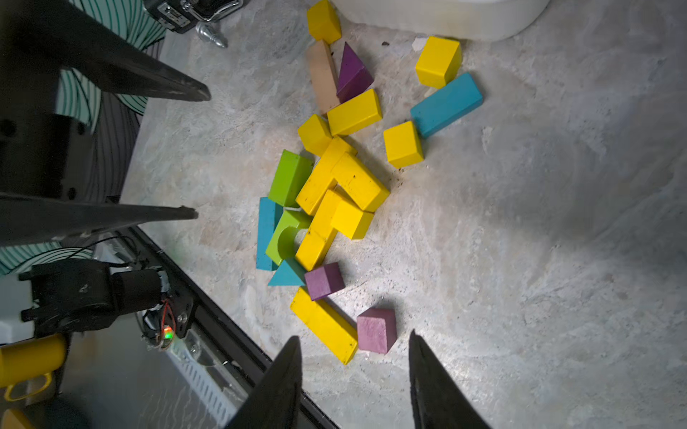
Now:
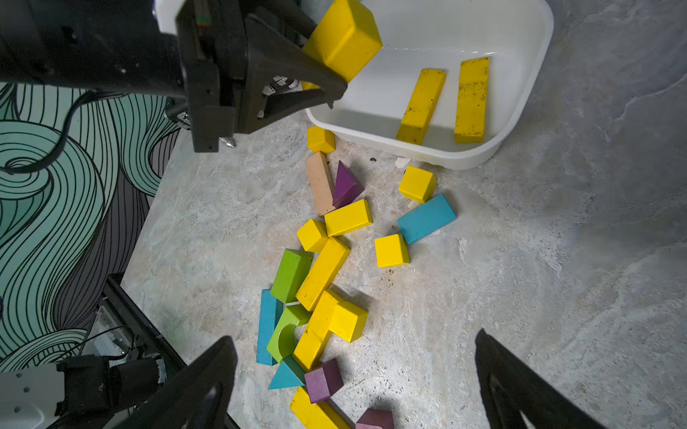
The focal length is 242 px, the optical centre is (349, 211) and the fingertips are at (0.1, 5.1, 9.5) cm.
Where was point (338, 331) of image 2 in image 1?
[342, 227]
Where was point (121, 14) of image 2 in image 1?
out of view
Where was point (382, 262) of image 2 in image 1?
[392, 155]
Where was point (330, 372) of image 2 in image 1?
[332, 273]
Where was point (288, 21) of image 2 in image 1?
out of view
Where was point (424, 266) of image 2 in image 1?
[439, 162]
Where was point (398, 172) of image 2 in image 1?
[415, 56]
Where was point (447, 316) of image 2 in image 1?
[462, 213]
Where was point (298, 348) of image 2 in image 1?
[300, 252]
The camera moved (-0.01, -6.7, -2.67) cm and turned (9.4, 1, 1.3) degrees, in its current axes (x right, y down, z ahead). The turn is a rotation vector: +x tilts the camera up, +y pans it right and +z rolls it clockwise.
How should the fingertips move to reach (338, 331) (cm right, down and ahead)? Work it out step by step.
Same point in image 1: (342, 227)
Lens distortion: small, but non-square pixels can throw off triangulation
Estimated depth ≈ 27.1 cm
Right of the camera ≈ -1.2 cm
Down from the camera ≈ 12.5 cm
From the fingertips = (right, down, depth) - fingertips = (-1.2, 12.5, 27.1) - (0.1, 5.1, 9.5) = (-1.3, 7.4, 17.6) cm
Between the fingers? no
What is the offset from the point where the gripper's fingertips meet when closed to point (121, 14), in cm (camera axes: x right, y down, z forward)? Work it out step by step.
Same point in image 1: out of view, so can't triangulate
Estimated depth ≈ 10.9 cm
Right of the camera ≈ -10.3 cm
Down from the camera ≈ -8.3 cm
From the fingertips = (right, down, depth) - fingertips = (-10.3, -8.3, 10.9) - (0.1, 5.1, 9.5) = (-10.4, -13.4, 1.4) cm
Between the fingers? no
